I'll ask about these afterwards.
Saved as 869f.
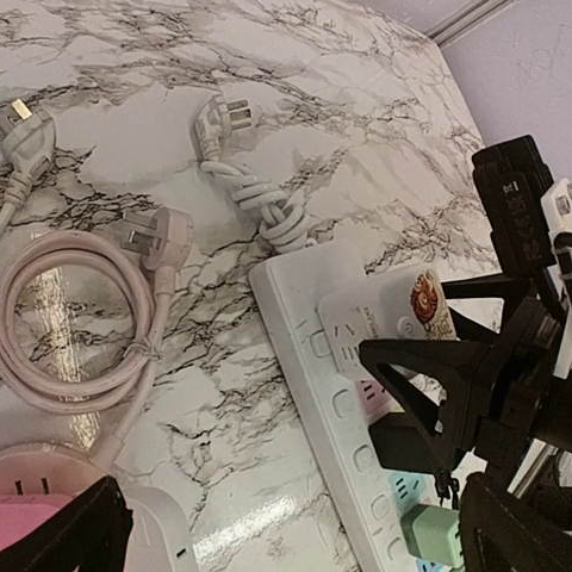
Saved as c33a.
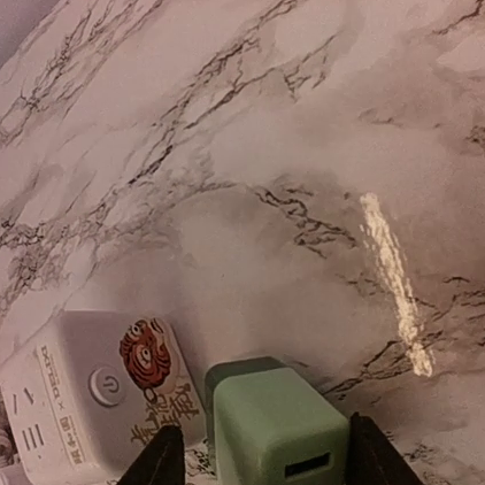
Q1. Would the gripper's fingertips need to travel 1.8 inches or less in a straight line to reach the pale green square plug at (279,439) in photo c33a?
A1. Yes

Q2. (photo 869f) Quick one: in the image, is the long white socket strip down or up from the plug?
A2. Down

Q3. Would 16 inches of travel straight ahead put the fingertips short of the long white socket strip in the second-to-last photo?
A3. No

